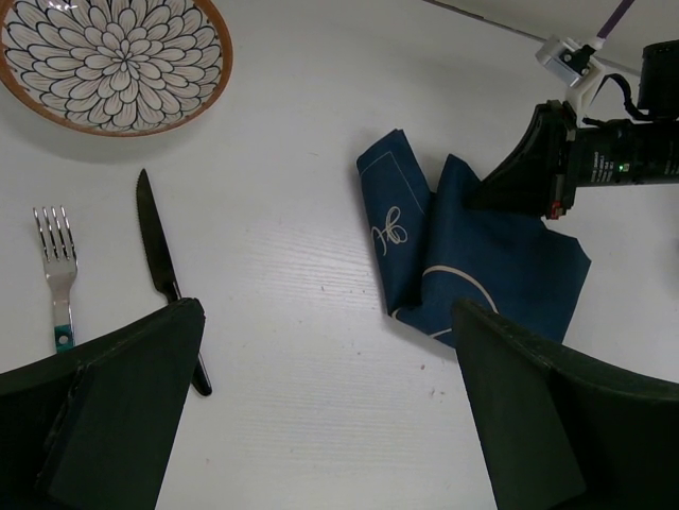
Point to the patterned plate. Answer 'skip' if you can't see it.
(111,58)
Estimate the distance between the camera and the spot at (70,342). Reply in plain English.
Measured from the camera, the spot at (70,342) is 331 mm away.
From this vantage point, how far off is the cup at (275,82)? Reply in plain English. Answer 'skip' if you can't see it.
skip
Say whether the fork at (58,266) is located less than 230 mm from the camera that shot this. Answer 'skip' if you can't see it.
No.
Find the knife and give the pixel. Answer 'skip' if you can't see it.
(159,255)
